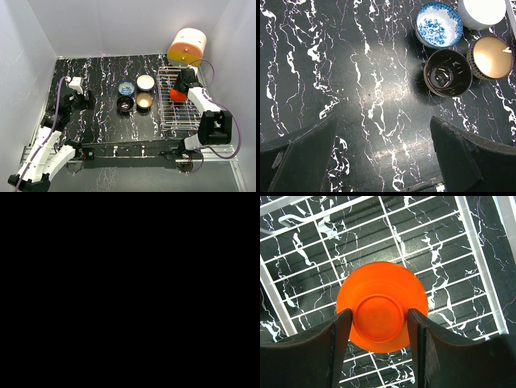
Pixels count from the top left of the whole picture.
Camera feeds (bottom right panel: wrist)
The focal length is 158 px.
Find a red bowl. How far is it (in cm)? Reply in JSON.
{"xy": [380, 296], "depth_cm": 14.1}
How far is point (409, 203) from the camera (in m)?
0.227
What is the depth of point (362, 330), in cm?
14.5
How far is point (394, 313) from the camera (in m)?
0.142
